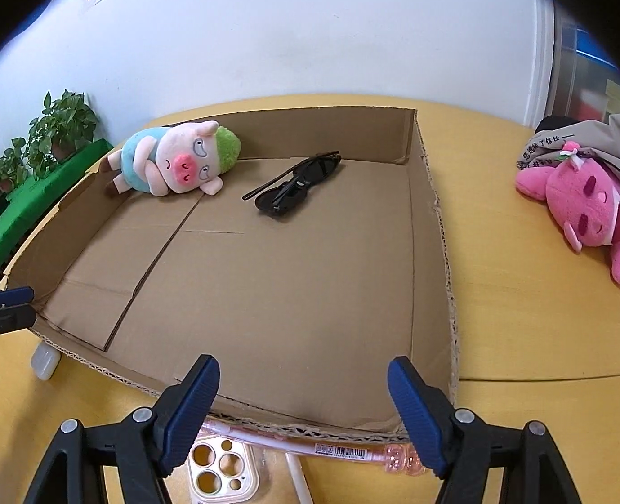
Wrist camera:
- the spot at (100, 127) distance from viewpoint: 905 mm
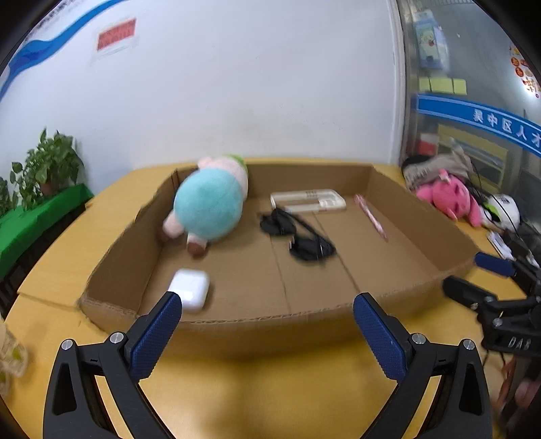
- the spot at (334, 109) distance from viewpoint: 786 mm
